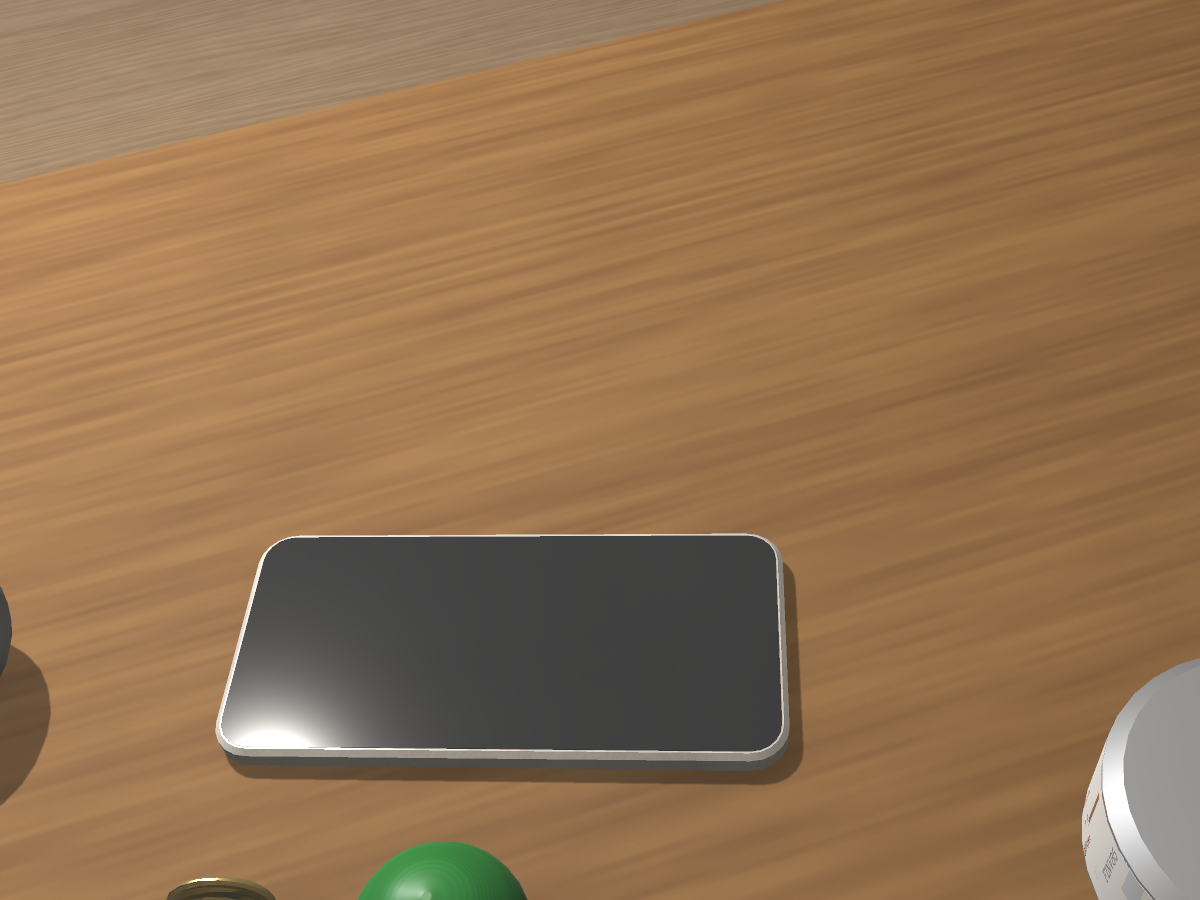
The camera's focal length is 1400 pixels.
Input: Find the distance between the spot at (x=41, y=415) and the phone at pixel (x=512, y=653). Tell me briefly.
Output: They're about 203 millimeters apart.
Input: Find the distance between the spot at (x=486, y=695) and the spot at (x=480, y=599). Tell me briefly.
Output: They're about 33 millimeters apart.
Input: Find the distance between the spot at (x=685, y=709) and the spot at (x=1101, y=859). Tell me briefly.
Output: They're about 109 millimeters apart.
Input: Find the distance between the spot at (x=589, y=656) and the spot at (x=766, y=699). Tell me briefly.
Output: They're about 51 millimeters apart.
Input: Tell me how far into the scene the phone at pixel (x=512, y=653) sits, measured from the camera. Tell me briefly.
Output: Approximately 394 millimeters.
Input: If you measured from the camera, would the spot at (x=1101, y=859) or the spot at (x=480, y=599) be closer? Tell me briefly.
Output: The spot at (x=1101, y=859) is closer to the camera.
